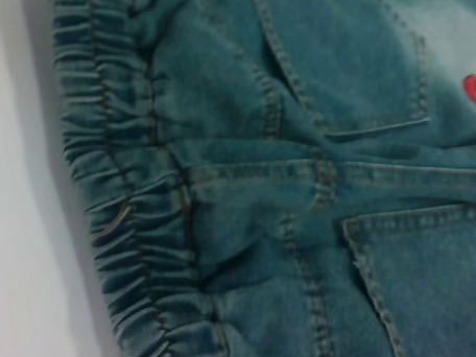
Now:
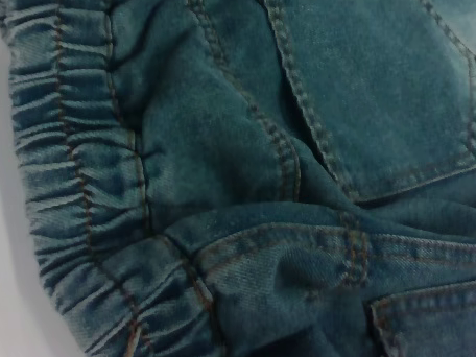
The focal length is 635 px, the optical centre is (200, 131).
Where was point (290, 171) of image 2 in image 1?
[272, 102]
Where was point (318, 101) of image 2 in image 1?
[294, 60]
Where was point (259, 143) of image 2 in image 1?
[247, 78]
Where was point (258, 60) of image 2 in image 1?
[243, 23]
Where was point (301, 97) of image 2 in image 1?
[279, 54]
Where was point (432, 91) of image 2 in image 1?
[385, 61]
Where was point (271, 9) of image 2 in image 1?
out of view
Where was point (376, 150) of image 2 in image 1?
[341, 101]
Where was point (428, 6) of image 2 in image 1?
out of view
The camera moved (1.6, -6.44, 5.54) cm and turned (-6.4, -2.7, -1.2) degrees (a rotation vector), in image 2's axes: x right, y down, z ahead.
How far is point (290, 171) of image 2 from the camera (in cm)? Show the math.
In image 1: (272, 102)
Lens distortion: small
With the camera's turn undone = (272, 102) rotated by (6.4, 2.7, 1.2) degrees = (305, 32)
Shift in y = 32 − 171 = -139 px
Pixels from centre = 32 − 131 = -99 px
Depth = (focal length × move down − pixels from centre × move ahead) / shift = (635 × (-6.44) − (-99) × 5.54) / (-139) = (-4089.4 − (-548.46)) / (-139) = -3540.94 / (-139) = 25.5 cm
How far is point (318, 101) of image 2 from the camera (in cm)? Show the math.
In image 1: (294, 60)
Lens distortion: small
With the camera's turn undone = (294, 60) rotated by (6.4, 2.7, 1.2) degrees = (329, -12)
Shift in y = -12 − 101 = -113 px
Pixels from centre = -12 − 131 = -143 px
Depth = (focal length × move down − pixels from centre × move ahead) / shift = (635 × (-6.44) − (-143) × 5.54) / (-113) = (-4089.4 − (-792.22)) / (-113) = -3297.18 / (-113) = 29.2 cm
